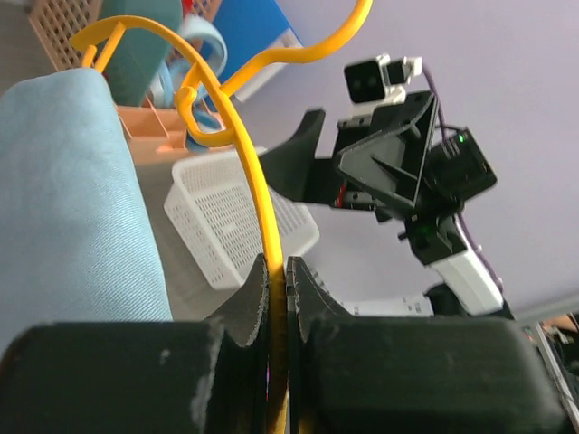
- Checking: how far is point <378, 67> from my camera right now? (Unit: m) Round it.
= 0.34
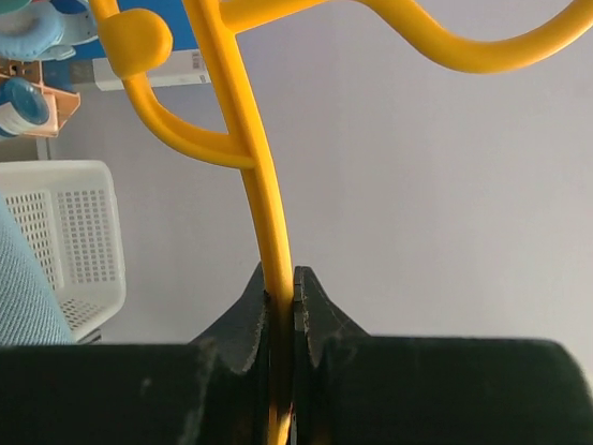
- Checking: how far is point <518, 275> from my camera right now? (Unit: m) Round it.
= 0.72
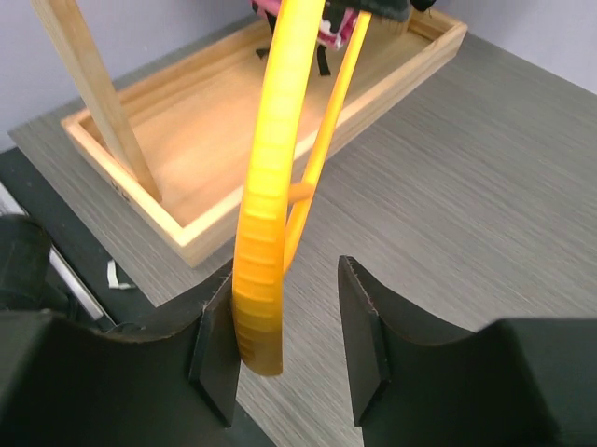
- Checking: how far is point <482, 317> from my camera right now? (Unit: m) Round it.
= 0.38
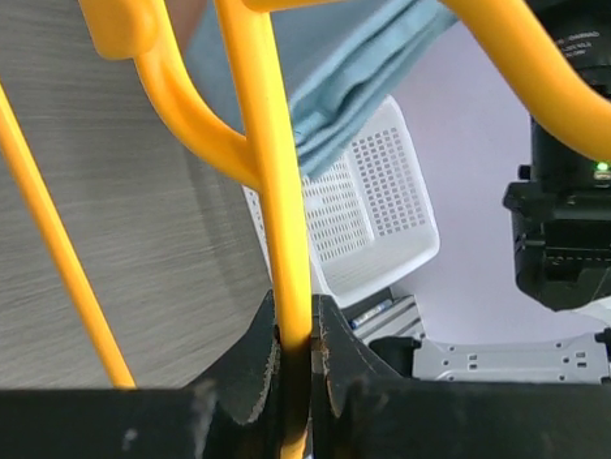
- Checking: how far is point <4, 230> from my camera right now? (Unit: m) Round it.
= 0.41
